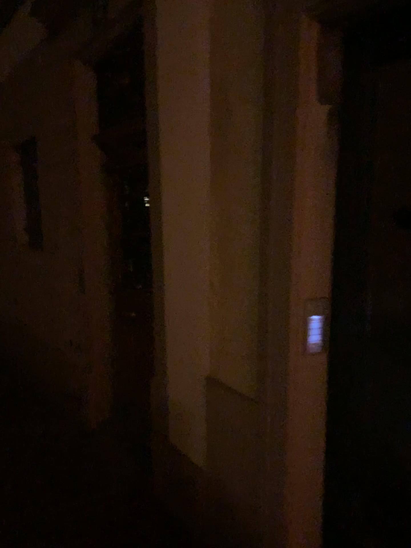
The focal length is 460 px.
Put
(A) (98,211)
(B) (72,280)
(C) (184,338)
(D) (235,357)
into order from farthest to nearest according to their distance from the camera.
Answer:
(B) (72,280)
(A) (98,211)
(C) (184,338)
(D) (235,357)

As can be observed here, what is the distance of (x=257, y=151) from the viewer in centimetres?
165

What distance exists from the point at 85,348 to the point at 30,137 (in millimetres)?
1968

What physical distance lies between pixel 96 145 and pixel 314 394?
87.6 inches

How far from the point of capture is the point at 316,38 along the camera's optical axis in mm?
1457

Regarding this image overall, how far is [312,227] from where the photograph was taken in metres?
1.55

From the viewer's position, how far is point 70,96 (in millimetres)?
3139

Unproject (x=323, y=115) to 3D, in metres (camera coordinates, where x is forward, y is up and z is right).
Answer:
(1.51, 0.50, 0.39)

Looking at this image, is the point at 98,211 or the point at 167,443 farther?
the point at 98,211

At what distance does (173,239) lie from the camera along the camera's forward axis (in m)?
2.15

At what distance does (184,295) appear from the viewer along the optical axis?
2123 mm

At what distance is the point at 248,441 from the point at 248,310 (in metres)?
0.52

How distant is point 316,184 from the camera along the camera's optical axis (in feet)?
5.03

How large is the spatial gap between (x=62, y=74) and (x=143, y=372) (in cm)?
215

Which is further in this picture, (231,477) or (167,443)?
(167,443)

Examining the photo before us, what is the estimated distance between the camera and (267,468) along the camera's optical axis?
1.71 m

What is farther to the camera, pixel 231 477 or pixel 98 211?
pixel 98 211

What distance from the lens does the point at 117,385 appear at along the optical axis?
11.0 ft

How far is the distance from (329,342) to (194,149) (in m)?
0.97

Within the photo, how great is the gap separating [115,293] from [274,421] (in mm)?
1846

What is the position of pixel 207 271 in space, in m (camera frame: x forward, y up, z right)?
(1.96, -0.02, 0.01)

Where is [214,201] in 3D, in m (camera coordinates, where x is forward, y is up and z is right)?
(1.88, 0.27, 0.04)

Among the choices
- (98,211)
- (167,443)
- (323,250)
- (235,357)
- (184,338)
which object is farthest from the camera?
(98,211)
